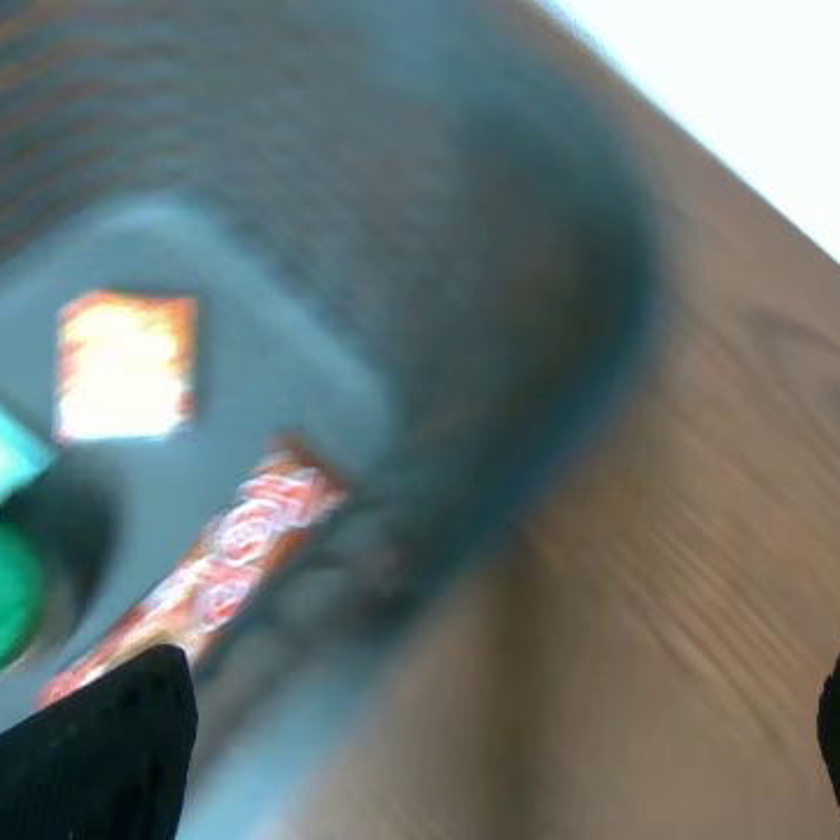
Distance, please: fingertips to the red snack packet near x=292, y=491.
That's about 34.0 centimeters.

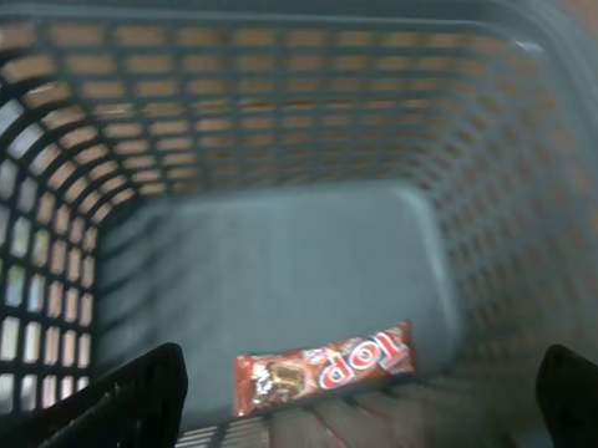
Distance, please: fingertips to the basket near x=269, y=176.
That's about 35.2 centimeters.

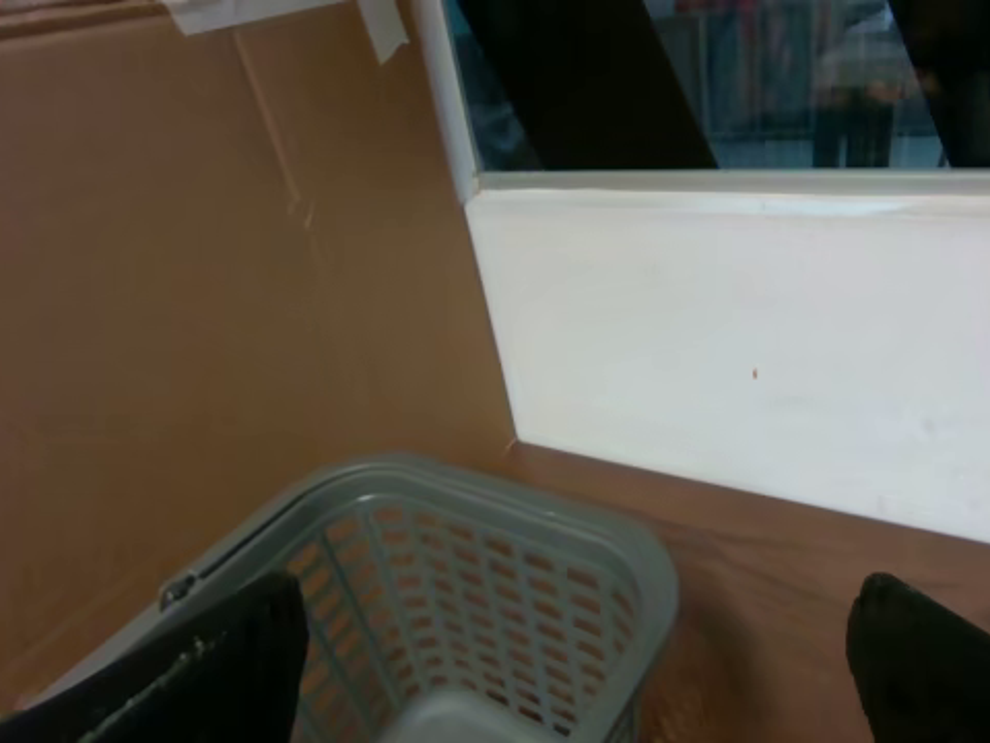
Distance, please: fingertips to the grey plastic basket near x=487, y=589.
That's about 42.6 centimeters.

